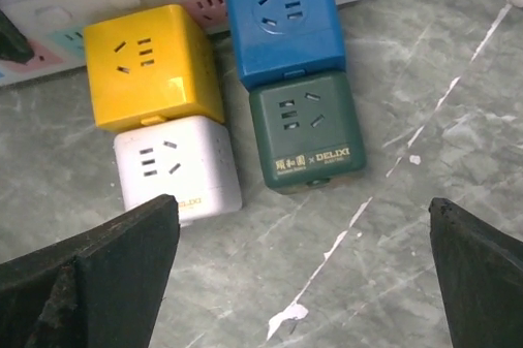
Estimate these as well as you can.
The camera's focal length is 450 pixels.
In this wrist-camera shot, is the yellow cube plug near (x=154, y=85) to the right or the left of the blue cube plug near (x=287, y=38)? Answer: Left
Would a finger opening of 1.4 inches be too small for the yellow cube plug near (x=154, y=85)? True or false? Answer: True
